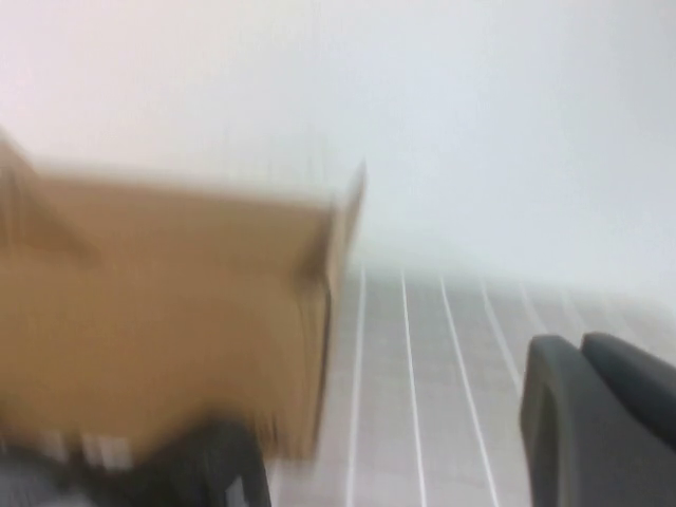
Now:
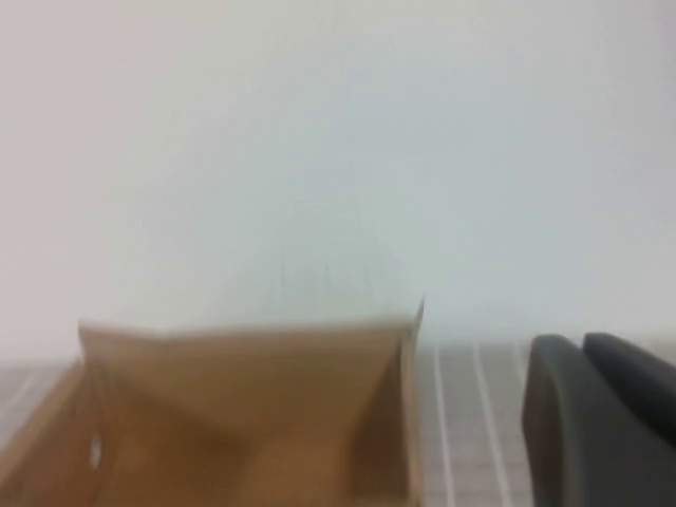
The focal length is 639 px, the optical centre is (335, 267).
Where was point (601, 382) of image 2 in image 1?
on the gripper
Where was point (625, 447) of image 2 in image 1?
on the gripper
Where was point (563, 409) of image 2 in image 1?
on the gripper
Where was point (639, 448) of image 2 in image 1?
on the gripper
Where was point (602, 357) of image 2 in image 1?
on the gripper
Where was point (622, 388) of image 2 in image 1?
on the gripper
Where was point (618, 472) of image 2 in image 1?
on the gripper
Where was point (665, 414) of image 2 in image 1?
on the gripper
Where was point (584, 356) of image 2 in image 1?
on the gripper
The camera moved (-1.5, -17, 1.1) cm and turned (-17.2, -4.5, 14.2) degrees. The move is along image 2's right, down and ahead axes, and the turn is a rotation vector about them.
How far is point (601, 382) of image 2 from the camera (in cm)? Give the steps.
Same point in image 1: it moves with the camera, so can't triangulate
Depth by eye: about 8.5 cm
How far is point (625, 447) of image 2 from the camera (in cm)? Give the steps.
Same point in image 1: it moves with the camera, so can't triangulate
Depth by eye: about 5.0 cm
